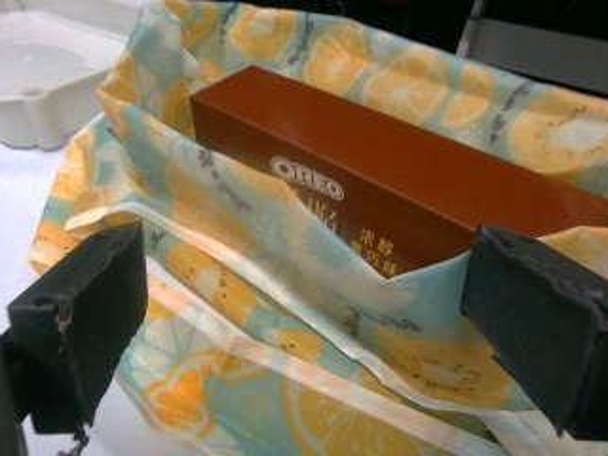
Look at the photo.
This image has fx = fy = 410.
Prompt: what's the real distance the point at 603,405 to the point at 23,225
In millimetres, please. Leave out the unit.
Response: 238

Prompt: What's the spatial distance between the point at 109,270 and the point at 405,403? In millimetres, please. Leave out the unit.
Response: 105

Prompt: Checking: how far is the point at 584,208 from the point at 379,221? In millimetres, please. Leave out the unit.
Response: 73

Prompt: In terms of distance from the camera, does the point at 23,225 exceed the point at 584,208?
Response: yes

